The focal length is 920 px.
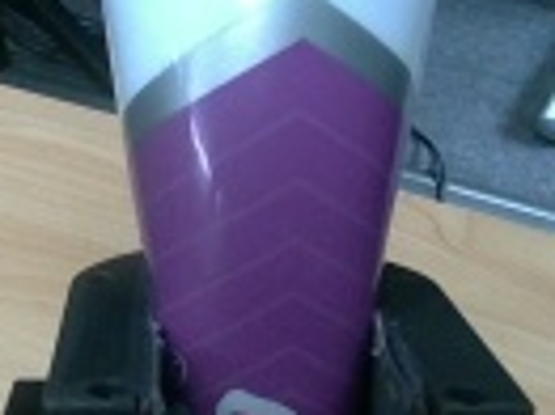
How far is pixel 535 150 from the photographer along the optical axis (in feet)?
4.578

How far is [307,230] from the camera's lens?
3.25 inches

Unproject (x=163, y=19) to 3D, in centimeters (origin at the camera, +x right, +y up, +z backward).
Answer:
(-1.0, 1.6, -8.0)

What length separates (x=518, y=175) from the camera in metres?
1.357

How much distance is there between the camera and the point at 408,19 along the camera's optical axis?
0.271ft

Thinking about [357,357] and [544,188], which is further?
[544,188]

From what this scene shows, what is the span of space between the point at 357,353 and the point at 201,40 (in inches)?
1.28

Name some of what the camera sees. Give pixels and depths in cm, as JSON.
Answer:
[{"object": "glossy white-and-purple plastic toothpaste tube", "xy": [256, 184], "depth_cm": 8.1}]

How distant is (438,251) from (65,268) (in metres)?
0.168

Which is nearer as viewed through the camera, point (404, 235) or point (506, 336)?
point (506, 336)

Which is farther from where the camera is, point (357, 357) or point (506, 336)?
point (506, 336)

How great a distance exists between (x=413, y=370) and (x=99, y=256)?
1.157 feet

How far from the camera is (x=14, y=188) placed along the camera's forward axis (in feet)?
1.512

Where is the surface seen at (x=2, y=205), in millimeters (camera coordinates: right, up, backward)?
(-139, 1, -452)

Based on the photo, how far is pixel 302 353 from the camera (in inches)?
3.34

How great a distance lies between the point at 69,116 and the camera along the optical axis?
19.86 inches

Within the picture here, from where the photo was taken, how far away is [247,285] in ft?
0.272
